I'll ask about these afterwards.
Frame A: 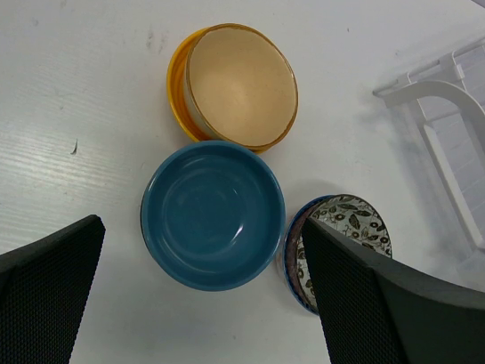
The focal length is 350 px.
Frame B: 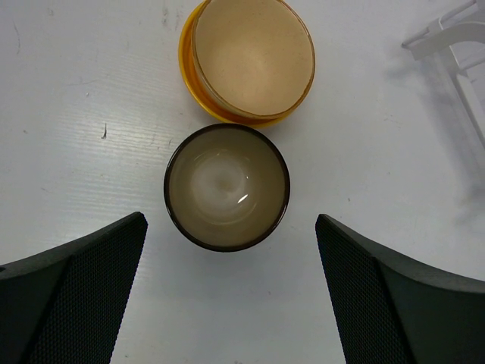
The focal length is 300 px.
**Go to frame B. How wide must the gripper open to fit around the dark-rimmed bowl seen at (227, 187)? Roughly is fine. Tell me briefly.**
The physical width of the dark-rimmed bowl seen at (227, 187) comes out to 111 mm.

